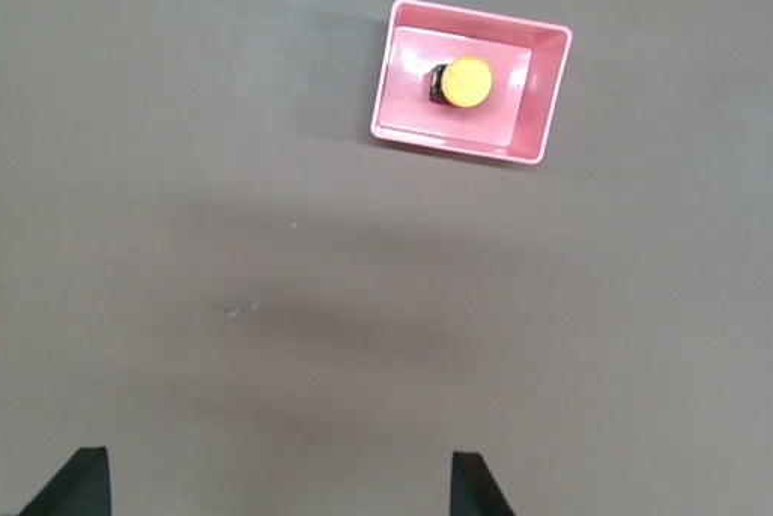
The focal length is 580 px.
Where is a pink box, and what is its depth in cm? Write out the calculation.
Pixel: (525, 50)
Opposite edges: (383, 66), (554, 96)
Apparent span = √((554 - 383)² + (96 - 66)²) = 174 px
Actual span ≈ 15.1 cm
Depth = focal length · actual span / apparent span = 580 · 15.1 / 174 = 50.3 cm
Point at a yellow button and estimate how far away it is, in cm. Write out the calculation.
Pixel: (465, 80)
Opposite edges: (442, 75), (490, 87)
Apparent span = √((490 - 442)² + (87 - 75)²) = 49 px
Actual span ≈ 3.9 cm
Depth = focal length · actual span / apparent span = 580 · 3.9 / 49 = 46.2 cm
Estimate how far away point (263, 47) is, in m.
0.530
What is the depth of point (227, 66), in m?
0.534
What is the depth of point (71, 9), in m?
0.526
